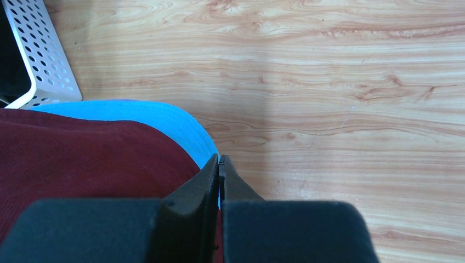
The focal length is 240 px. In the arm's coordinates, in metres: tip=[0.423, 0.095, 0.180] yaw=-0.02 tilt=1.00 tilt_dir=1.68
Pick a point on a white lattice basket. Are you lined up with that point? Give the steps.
White lattice basket: pixel (54, 85)
Spot straight below the gripper: (249, 159)
Error right in the image ≈ -0.253 m
Error up in the image ≈ 0.097 m
Image right, in the arm's axes = (cos(yaw), sin(yaw)) = (cos(-0.02), sin(-0.02)) = (1.000, -0.020)
Image up, in the arm's axes = (-sin(yaw), cos(yaw)) = (0.020, 1.000)
Move = error right × image right + error up × image up = -0.253 × (1.000, -0.020) + 0.097 × (0.020, 1.000) = (-0.251, 0.102) m
New position = tip + move = (0.423, 0.095) + (-0.251, 0.102) = (0.172, 0.197) m
Length of the move = √((-0.251)² + 0.102²) = 0.271 m
Lined up (within 0.02 m)? 0.271 ≥ 0.02, so no
